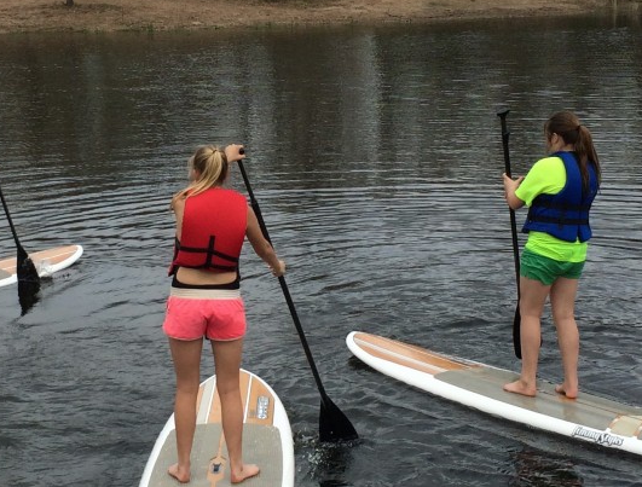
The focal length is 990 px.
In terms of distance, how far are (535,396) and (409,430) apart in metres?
0.99

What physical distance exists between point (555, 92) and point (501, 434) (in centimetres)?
1859

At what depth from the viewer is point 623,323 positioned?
9.07 metres

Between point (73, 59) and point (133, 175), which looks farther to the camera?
point (73, 59)

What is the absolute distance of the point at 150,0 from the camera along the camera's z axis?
175 ft

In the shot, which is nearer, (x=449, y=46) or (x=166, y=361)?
(x=166, y=361)

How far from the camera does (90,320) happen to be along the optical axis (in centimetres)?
930

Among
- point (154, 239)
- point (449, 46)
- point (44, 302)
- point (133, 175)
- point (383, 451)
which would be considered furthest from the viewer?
point (449, 46)

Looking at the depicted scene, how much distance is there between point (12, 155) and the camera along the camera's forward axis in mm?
17773

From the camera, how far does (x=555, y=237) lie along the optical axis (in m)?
7.05

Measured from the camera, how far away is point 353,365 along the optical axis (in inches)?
325

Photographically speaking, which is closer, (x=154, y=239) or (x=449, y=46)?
(x=154, y=239)

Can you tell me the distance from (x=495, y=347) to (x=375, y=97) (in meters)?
16.4

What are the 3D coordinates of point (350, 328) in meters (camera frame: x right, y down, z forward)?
(0.26, 0.77, 9.05)

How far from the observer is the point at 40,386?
7.78 meters

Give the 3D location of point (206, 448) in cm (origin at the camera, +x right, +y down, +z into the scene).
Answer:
(-78, 138, 662)

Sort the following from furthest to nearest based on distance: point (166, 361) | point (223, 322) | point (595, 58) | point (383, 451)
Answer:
point (595, 58)
point (166, 361)
point (383, 451)
point (223, 322)

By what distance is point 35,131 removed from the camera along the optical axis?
2033cm

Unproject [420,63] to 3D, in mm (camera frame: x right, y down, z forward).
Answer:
(3130, -5751, 31815)

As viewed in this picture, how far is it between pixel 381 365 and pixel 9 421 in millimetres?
2956

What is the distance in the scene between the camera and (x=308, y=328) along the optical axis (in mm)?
9077

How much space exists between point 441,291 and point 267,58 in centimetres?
2521

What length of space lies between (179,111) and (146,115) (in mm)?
859
